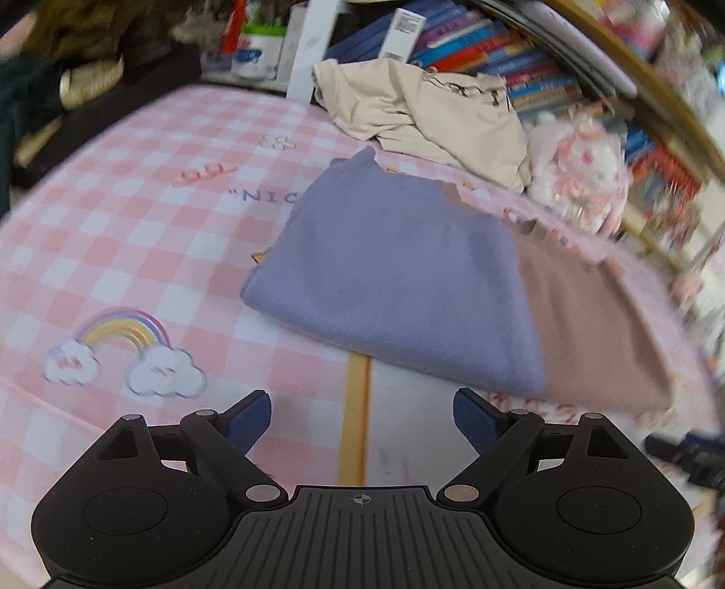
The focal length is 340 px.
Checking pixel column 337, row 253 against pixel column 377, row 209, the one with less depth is pixel column 337, row 253.
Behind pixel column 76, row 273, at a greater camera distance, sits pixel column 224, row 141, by 142 mm.
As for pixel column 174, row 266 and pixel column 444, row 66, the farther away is pixel column 444, row 66.
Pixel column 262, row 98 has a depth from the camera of 412 mm.
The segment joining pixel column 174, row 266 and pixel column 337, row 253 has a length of 111 mm.
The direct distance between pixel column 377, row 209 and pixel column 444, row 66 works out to 383 mm.
